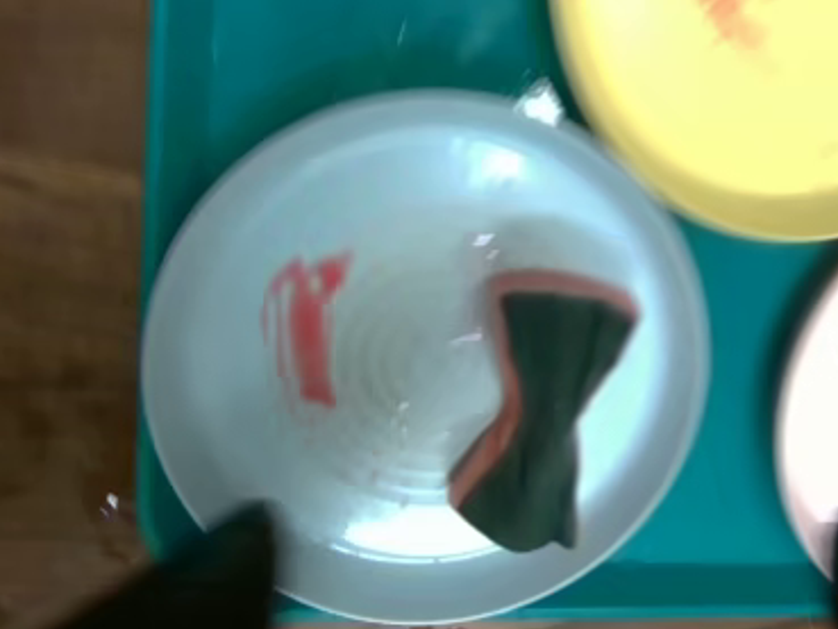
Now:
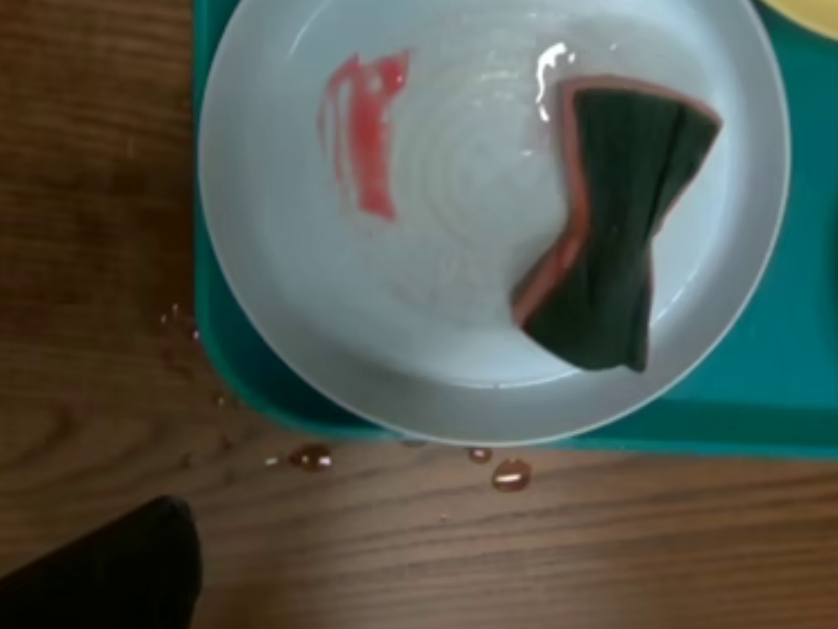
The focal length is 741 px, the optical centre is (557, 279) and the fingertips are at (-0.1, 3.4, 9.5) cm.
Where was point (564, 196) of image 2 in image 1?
[498, 379]
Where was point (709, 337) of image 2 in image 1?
[637, 509]
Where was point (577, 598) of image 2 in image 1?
out of view
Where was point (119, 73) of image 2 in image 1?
[69, 280]
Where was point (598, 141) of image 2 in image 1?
[524, 335]
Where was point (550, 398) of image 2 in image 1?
[489, 572]
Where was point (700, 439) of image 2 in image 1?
[639, 604]
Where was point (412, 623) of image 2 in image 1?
out of view
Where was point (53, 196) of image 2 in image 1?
out of view
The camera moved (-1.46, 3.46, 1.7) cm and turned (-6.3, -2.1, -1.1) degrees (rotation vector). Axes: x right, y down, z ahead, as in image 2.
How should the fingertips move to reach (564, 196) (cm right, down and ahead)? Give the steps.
In image 1: (498, 379)
Lens distortion: small
Without the rotation = (498, 379) rotated by (6.3, 2.1, 1.1) degrees = (525, 296)
Shift in y = 296 - 196 = 100 px
Pixels from centre = 296 - 279 = 17 px
Depth = (focal length * move down - pixels from centre * move ahead) / shift = (741 * 3.46 - 17 * 1.7) / 100 = (2563.86 - 28.9) / 100 = 2534.96 / 100 = 25.3 cm
Right of the camera = (x - centre x) * depth / focal length = (564 - 557) * 25.3 / 741 = 0.2 cm
Down from the camera = (y - centre y) * depth / focal length = (196 - 279) * 25.3 / 741 = -2.8 cm
Offset = (right, down, depth) - fingertips = (0.2, -2.8, 25.3) - (-0.1, 3.4, 9.5) = (0.3, -6.2, 15.8) cm
Is that point where the fingertips would close? no
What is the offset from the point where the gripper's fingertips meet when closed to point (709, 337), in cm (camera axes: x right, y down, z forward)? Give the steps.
In image 1: (637, 509)
Lens distortion: small
Without the rotation = (637, 509) rotated by (6.3, 2.1, 1.1) degrees = (658, 425)
Shift in y = 425 - 337 = 88 px
Pixels from centre = 425 - 279 = 146 px
Depth = (focal length * move down - pixels from centre * move ahead) / shift = (741 * 3.46 - 146 * 1.7) / 88 = (2563.86 - 248.2) / 88 = 2315.66 / 88 = 26.3 cm
Right of the camera = (x - centre x) * depth / focal length = (709 - 557) * 26.3 / 741 = 5.4 cm
Down from the camera = (y - centre y) * depth / focal length = (337 - 279) * 26.3 / 741 = 2.1 cm
Offset = (right, down, depth) - fingertips = (5.4, 2.1, 26.3) - (-0.1, 3.4, 9.5) = (5.5, -1.3, 16.8) cm
Is that point where the fingertips would close? no
